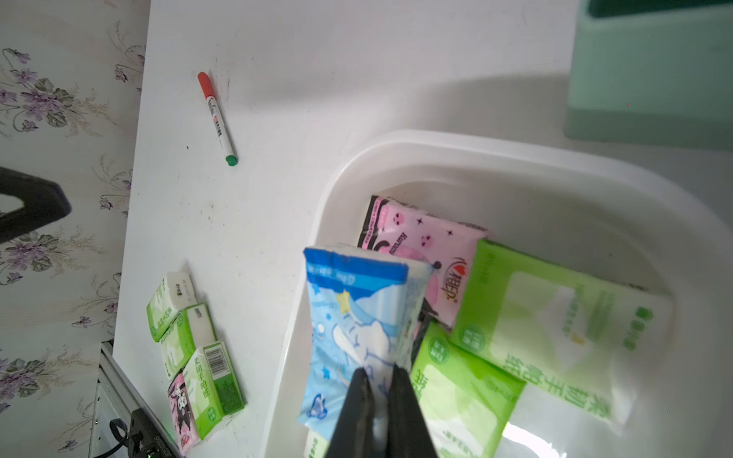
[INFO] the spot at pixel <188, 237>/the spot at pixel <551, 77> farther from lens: the spot at pixel <188, 237>
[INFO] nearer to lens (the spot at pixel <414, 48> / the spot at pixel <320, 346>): the spot at pixel <320, 346>
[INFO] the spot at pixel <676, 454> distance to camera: 11.7 centimetres
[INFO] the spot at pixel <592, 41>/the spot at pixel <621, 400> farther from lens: the spot at pixel <621, 400>
